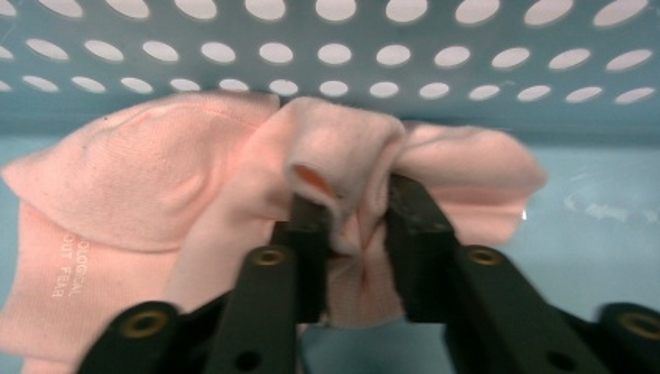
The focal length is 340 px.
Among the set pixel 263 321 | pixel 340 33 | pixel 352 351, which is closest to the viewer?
pixel 263 321

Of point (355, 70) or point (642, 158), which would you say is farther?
point (642, 158)

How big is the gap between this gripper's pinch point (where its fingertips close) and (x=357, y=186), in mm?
31

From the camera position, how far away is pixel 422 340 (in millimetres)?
106

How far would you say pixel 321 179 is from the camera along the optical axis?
3.13 inches

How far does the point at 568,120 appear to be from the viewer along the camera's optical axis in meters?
0.114

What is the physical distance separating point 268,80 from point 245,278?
59mm

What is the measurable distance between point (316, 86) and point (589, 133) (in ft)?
0.323

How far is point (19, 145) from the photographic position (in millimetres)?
121

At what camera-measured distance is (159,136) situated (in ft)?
0.302

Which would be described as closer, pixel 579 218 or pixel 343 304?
pixel 343 304

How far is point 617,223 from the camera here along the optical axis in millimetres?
112

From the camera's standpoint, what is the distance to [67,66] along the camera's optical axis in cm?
9.4

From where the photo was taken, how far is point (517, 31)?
0.077 m

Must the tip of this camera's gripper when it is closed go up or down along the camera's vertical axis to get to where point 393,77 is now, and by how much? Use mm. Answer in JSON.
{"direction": "up", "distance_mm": 37}

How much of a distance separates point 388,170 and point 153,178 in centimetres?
6.4

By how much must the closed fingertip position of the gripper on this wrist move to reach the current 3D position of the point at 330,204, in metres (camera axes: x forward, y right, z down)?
(-0.032, -0.008, -0.002)

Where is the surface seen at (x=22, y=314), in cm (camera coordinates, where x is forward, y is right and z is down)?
(9.9, -9.0, 3.7)

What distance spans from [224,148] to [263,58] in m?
0.026

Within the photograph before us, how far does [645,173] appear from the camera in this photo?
0.116 meters

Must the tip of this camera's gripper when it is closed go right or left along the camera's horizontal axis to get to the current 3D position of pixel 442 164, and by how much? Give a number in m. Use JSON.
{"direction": "right", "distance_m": 0.020}

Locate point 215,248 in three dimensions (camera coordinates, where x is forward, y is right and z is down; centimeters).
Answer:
(8.2, -2.7, 1.5)

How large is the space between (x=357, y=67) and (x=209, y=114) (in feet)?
0.143

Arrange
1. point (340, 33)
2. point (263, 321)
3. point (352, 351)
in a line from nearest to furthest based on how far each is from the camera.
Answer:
point (263, 321), point (340, 33), point (352, 351)

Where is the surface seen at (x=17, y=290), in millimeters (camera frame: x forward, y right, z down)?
(101, -93, 31)

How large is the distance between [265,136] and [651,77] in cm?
10.5

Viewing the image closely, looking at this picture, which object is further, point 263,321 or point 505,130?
point 505,130
